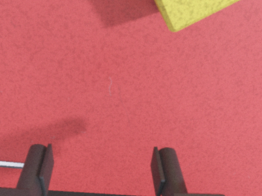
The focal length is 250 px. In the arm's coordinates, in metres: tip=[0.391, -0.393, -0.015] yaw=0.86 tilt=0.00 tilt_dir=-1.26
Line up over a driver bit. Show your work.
Driver bit: at (6, 164)
Where the gripper would land: (104, 97)
Gap right in the picture ≈ -0.078 m
Gap up in the picture ≈ -0.067 m
Picture right, in the arm's axes = (cos(yaw), sin(yaw)) = (cos(0.86), sin(0.86)) = (0.652, 0.758)
Picture up, in the arm's axes = (-sin(yaw), cos(yaw)) = (-0.758, 0.652)
Move = gap right * picture right + gap up * picture up = -0.078 * (0.652, 0.758) + (-0.067) * (-0.758, 0.652) = (0.000, -0.103) m
New position = tip + move = (0.391, -0.393) + (0.000, -0.103) = (0.391, -0.496) m
Length of the move = sqrt(0.000^2 + (-0.103)^2) = 0.103 m
Lined up before the move (within 0.02 m)? 0.103 >= 0.02, so no
